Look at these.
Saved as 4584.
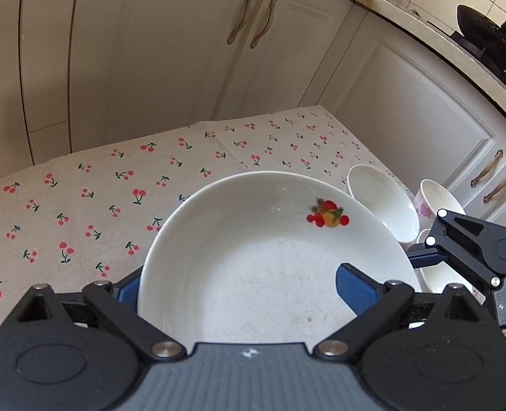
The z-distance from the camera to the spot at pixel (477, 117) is 0.556 m.
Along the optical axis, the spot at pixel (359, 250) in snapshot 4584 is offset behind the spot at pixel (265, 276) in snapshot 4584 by 0.025 m.
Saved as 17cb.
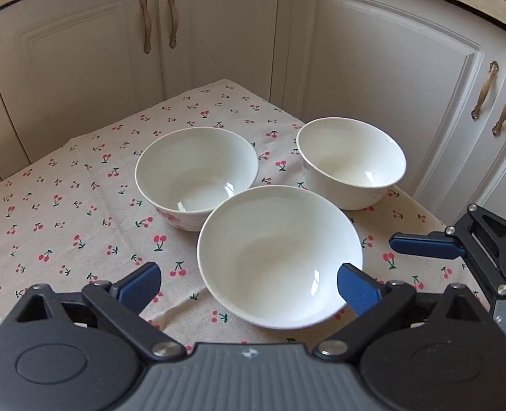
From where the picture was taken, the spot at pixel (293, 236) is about 0.226 m away.
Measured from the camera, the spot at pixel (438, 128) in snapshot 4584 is 0.653 m away.
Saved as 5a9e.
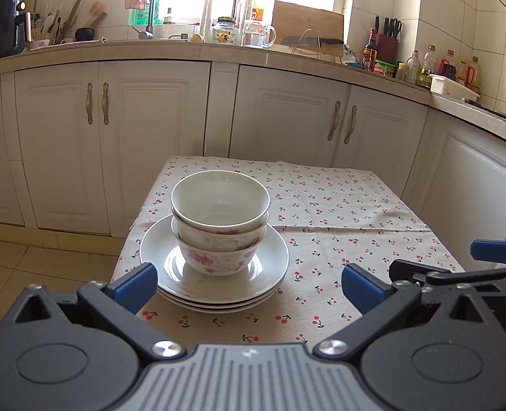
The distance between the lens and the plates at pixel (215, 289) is 0.306 m.
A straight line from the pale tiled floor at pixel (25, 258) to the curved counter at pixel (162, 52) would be 1.057 m long.
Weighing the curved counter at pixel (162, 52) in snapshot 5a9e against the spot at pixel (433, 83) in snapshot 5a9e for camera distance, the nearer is the curved counter at pixel (162, 52) in snapshot 5a9e.
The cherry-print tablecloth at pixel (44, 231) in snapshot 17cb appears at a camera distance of 0.242 m.
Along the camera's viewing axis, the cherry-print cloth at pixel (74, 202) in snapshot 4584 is 0.210 m out.
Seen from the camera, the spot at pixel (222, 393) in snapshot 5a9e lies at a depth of 0.044 m.
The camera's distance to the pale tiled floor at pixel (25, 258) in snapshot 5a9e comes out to 0.954 m.
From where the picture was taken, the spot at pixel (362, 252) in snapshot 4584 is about 0.192 m away.
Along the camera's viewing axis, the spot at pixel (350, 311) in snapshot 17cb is 0.208 m out.
